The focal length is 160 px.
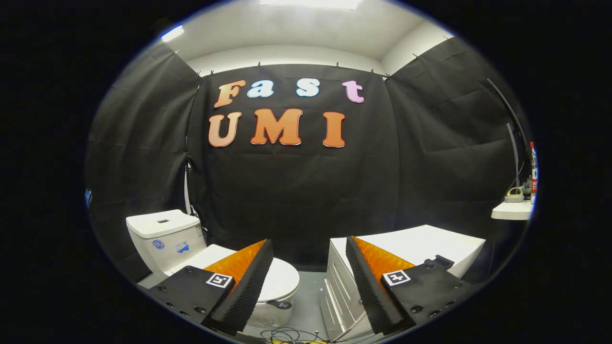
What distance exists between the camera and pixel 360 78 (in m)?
1.136

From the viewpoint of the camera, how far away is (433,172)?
855 mm

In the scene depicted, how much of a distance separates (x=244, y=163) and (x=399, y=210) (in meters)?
1.328

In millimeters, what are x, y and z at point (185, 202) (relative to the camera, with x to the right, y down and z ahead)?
(-1210, 268, 1141)

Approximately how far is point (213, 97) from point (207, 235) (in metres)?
1.600

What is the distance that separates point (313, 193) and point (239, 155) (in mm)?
667

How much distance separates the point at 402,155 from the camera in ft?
3.631

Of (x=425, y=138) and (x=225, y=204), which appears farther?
(x=225, y=204)

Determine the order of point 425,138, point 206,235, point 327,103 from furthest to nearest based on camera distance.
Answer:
point 206,235 → point 327,103 → point 425,138

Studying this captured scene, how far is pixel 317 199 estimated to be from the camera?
1.122 meters

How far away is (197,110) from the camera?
1.128 metres

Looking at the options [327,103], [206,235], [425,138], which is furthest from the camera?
[206,235]

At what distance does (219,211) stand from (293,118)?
3.541ft

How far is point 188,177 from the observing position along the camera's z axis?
1.171 metres

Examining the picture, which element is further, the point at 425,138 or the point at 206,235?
the point at 206,235

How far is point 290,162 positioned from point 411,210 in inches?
40.52

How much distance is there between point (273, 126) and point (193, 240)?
1.017 meters

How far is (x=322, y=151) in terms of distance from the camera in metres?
1.120

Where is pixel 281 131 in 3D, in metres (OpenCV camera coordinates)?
(-0.223, -0.406, 1.116)

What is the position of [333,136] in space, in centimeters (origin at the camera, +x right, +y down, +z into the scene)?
(16.8, -35.7, 112.0)

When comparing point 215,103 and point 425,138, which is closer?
point 425,138

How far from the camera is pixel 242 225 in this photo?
1.158 m

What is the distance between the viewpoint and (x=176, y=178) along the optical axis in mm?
1018
